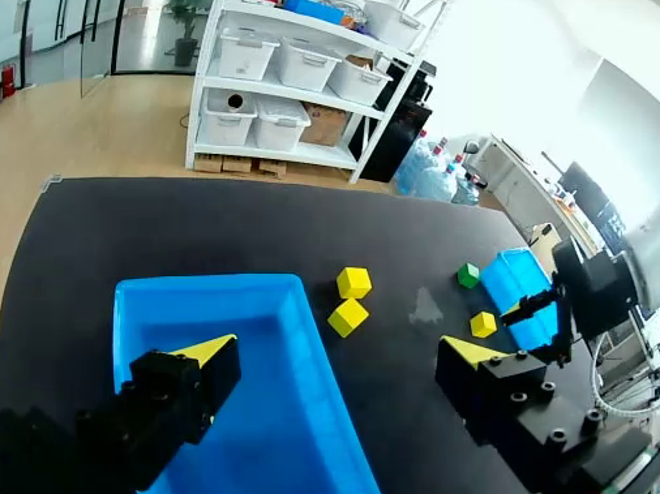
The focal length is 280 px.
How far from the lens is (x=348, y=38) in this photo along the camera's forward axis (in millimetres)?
1092

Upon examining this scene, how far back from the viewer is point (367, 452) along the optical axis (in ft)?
0.737

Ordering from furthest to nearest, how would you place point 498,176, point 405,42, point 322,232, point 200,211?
point 498,176 → point 405,42 → point 322,232 → point 200,211

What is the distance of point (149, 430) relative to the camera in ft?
0.146

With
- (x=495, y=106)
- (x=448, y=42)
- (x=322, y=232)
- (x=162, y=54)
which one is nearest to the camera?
(x=322, y=232)

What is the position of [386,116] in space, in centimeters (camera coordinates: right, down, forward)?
(34.3, -79.4, 151.5)

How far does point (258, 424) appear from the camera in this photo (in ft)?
0.696

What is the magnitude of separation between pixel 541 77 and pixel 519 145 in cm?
100.3

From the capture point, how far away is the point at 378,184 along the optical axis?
78.87 inches

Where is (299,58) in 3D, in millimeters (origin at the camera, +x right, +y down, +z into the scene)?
(-159, -936, 1124)

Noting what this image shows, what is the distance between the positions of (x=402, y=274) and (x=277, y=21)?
1.679 meters

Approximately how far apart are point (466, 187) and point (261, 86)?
1.450m

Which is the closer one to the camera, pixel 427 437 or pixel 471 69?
pixel 427 437

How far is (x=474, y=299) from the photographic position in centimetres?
44.6

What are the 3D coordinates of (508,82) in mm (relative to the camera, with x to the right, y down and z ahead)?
(1919, -1772, 2108)

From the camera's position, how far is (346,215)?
0.458m

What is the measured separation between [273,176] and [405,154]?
3.143 feet

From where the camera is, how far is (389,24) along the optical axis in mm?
1056

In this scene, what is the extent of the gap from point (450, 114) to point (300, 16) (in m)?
1.943

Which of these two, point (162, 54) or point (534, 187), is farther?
point (534, 187)

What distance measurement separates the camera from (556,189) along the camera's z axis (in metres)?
2.024

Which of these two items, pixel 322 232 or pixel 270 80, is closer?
pixel 322 232

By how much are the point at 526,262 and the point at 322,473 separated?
0.592 metres
